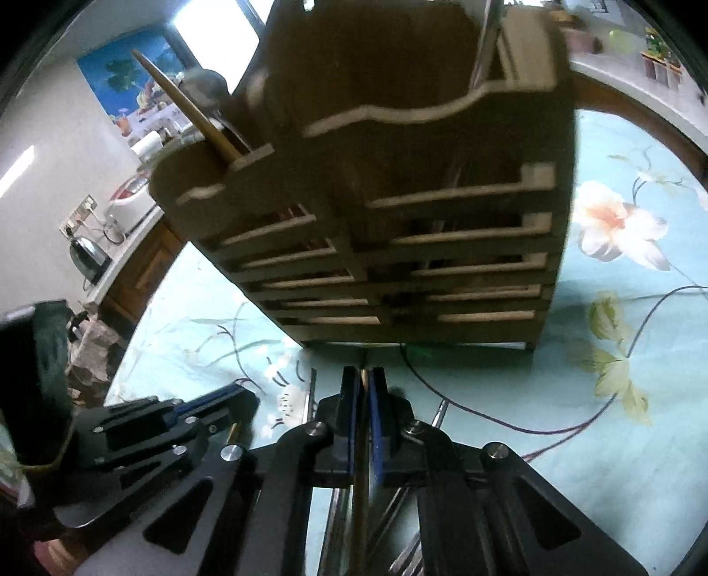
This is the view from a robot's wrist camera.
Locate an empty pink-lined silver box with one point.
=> No empty pink-lined silver box in view.
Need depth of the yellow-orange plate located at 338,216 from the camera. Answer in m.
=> No yellow-orange plate visible.
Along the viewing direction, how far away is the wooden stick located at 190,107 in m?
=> 0.090
